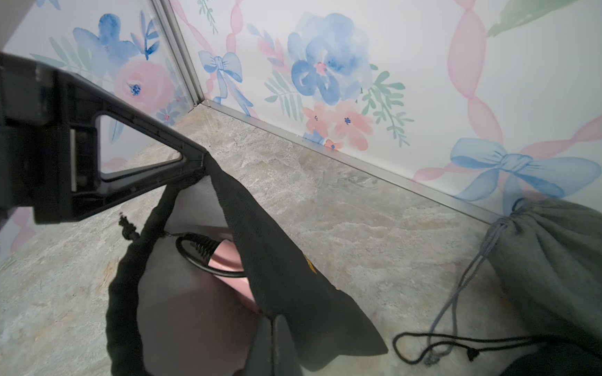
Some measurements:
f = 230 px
(1) How far off is the spot at 171,8 from whoever took this picture?
[A] 490 mm
[B] 4515 mm
[C] 2154 mm
[D] 1027 mm
Solution: A
(2) Estimate how far from the lens the spot at 419,236 is.
[A] 82 mm
[B] 373 mm
[C] 175 mm
Solution: B
(3) distance camera the spot at 67,30
[A] 631 mm
[B] 239 mm
[C] 389 mm
Solution: C
